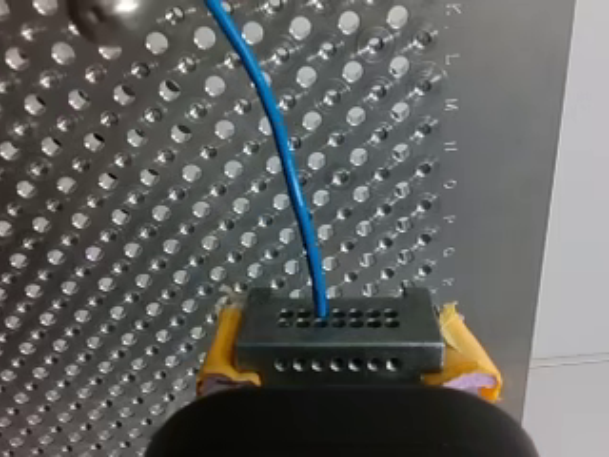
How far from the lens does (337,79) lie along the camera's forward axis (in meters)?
0.25

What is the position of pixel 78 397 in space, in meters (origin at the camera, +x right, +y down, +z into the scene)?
(-0.139, 0.104, 0.359)

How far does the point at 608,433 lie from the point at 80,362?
3.428 feet

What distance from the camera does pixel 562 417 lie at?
1.09 m

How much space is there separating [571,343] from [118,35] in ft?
3.97

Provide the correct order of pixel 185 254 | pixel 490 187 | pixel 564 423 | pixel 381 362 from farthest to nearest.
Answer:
pixel 564 423
pixel 185 254
pixel 490 187
pixel 381 362

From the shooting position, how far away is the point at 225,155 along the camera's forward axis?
271 millimetres

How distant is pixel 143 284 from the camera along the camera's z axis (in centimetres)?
31.3

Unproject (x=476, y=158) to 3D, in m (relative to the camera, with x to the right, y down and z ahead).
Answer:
(0.081, -0.033, 0.268)

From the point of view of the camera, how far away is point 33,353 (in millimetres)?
340

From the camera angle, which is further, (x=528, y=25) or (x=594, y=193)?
(x=594, y=193)

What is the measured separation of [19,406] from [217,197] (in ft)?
0.67

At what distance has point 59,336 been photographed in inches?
13.10

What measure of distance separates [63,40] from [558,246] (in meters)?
0.99

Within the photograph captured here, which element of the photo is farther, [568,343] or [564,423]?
[568,343]

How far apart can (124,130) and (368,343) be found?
19.6 centimetres

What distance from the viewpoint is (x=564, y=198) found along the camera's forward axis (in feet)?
3.19

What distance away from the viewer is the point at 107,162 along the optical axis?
0.27 m

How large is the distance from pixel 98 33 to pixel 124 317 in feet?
0.51

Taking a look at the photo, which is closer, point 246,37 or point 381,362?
point 381,362

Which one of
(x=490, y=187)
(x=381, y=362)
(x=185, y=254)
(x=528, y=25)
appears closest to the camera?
(x=381, y=362)

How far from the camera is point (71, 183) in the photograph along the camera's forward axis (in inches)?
10.99

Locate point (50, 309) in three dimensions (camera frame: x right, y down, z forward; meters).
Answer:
(-0.140, 0.045, 0.322)
